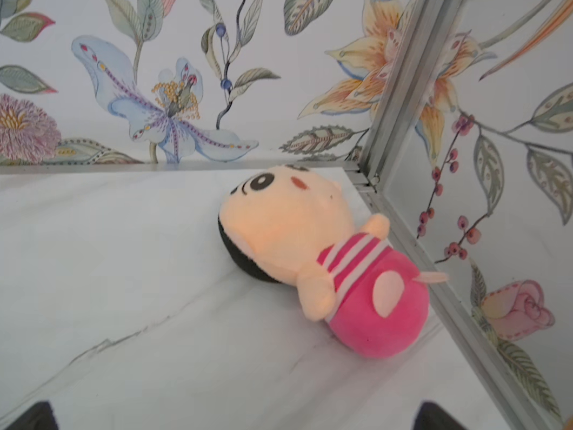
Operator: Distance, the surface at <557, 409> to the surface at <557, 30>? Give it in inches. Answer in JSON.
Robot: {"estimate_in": 11.7}
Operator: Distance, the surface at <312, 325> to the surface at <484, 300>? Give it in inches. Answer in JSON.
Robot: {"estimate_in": 8.0}
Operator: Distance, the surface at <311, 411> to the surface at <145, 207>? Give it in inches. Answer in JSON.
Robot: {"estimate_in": 9.7}
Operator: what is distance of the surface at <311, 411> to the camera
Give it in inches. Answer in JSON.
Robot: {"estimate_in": 10.2}
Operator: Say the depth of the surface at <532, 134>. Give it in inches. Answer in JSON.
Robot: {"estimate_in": 14.1}
